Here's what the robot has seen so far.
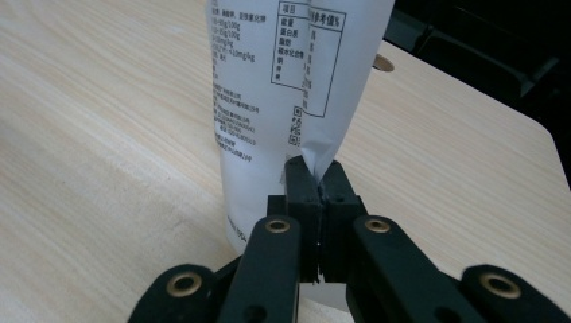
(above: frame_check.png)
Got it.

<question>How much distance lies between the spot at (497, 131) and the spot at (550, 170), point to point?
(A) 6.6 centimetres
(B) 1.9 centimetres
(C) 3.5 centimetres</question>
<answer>(A) 6.6 centimetres</answer>
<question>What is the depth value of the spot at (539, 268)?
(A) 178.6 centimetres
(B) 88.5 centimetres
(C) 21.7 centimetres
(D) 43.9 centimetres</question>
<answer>(C) 21.7 centimetres</answer>
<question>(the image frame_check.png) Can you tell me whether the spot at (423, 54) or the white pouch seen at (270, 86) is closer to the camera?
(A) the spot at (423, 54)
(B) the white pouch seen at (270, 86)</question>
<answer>(B) the white pouch seen at (270, 86)</answer>
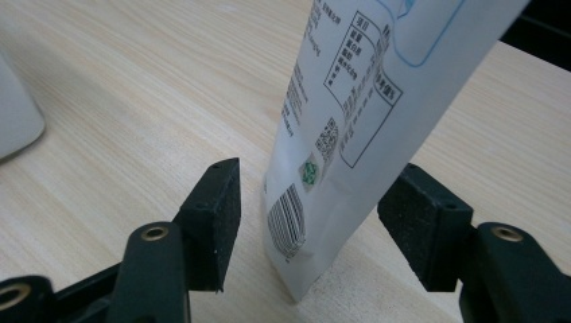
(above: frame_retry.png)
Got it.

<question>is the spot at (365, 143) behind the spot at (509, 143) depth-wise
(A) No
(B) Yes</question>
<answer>(A) No</answer>
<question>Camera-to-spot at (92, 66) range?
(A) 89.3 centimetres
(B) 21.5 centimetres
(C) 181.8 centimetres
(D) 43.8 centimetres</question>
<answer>(B) 21.5 centimetres</answer>
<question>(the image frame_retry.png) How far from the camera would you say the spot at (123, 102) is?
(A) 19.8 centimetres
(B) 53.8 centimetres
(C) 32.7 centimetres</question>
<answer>(A) 19.8 centimetres</answer>
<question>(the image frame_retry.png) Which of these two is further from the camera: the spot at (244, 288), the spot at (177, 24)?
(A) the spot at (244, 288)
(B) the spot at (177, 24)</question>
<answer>(B) the spot at (177, 24)</answer>
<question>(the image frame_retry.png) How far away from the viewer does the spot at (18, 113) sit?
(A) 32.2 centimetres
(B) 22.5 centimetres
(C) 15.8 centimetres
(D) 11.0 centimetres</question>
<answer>(C) 15.8 centimetres</answer>
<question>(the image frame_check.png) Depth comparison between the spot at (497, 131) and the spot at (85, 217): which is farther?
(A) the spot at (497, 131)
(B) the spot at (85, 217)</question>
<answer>(A) the spot at (497, 131)</answer>
